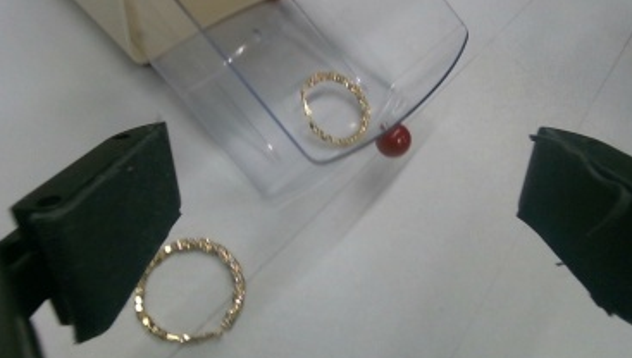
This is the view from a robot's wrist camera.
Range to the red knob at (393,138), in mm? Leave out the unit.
178
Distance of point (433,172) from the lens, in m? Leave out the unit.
0.218
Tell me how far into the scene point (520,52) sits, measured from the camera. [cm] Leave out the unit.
29.6
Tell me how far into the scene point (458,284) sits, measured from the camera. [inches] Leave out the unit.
7.5
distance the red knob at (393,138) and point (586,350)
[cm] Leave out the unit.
15.3
